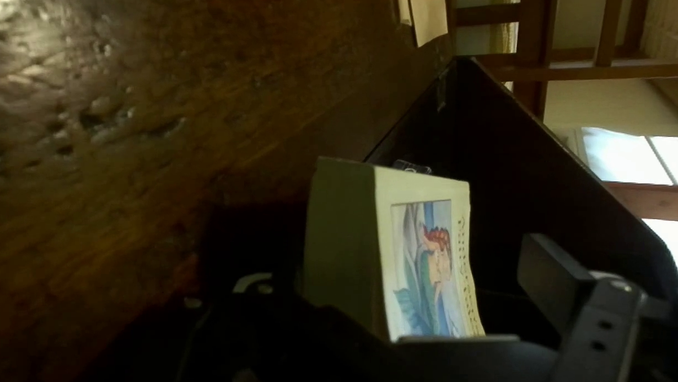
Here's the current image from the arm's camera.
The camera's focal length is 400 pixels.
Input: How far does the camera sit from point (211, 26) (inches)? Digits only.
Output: 5.1
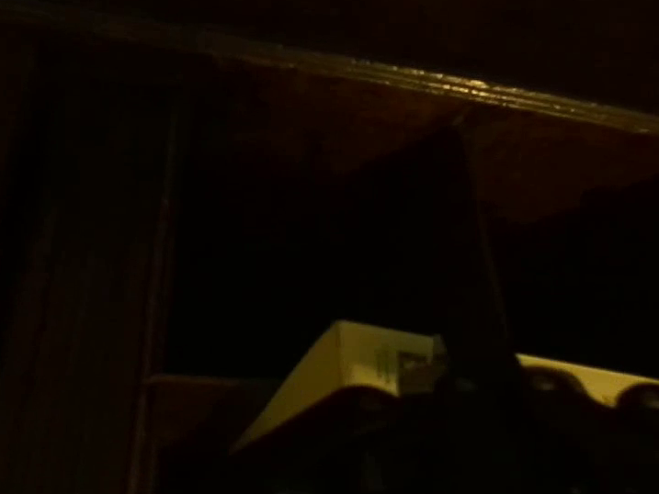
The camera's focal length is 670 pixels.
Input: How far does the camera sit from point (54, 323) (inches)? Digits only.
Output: 7.8
